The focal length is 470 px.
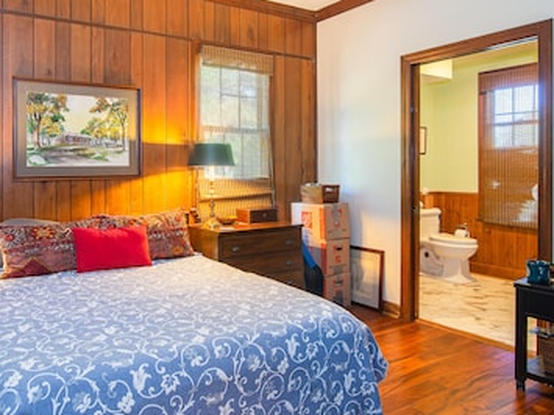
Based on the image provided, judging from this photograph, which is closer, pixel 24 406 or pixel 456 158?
pixel 24 406

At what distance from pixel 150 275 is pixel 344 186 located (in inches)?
96.5

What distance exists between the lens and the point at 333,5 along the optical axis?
455 centimetres

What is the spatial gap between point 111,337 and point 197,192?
2.34 meters

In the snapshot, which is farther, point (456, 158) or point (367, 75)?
point (456, 158)

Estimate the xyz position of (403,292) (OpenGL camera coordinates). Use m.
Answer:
(1.02, -0.69, -4.20)

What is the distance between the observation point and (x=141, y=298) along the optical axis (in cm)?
226

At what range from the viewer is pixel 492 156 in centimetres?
569

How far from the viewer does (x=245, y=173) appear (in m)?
4.31

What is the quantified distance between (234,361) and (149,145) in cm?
235

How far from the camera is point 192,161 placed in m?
3.68

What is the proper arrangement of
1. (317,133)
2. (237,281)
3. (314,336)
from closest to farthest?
1. (314,336)
2. (237,281)
3. (317,133)

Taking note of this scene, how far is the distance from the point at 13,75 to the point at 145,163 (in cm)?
116

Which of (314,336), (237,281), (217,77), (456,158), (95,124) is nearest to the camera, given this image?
(314,336)

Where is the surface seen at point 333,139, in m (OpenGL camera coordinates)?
(0.53, 0.68, -4.73)

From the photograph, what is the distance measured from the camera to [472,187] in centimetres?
603

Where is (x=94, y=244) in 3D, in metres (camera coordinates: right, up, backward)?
(-1.12, -0.22, -2.80)

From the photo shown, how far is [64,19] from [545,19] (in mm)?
3250

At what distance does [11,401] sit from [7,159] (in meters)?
2.20

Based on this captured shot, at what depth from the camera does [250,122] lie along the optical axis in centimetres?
431

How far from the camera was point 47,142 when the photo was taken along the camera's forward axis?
3.19 metres

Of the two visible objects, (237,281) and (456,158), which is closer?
(237,281)

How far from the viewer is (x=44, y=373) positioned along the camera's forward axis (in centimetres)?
145
